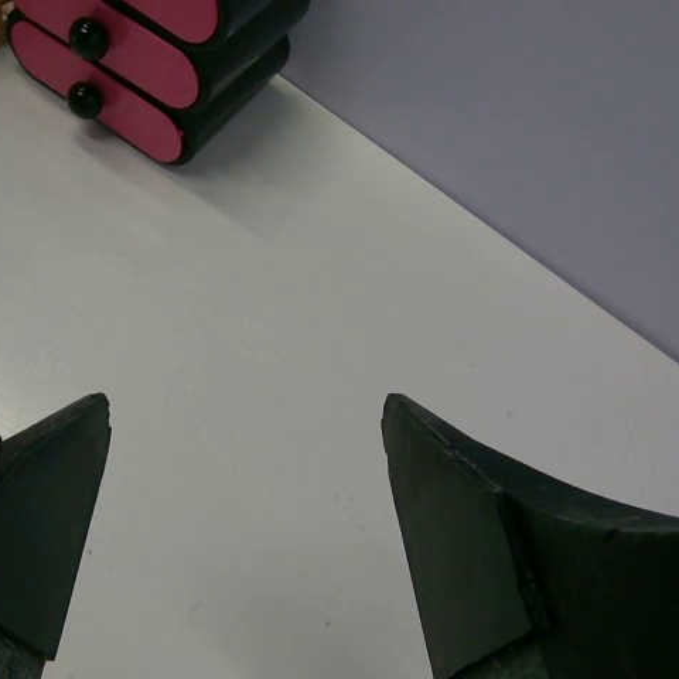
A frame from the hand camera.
From the fingertips, how far forward (along the gripper axis) is the black knob located at (89, 38)?
A. 7 in B. 14 in

B.

Sideways adjustment for the black knob located at (89, 38)?
A. left by 5 in B. right by 5 in

A.

